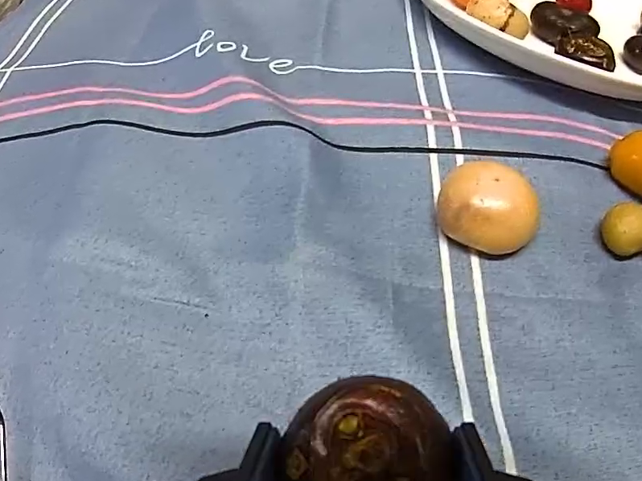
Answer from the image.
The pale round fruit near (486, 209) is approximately 5 centimeters in width.
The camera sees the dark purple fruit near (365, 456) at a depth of 11 centimeters.
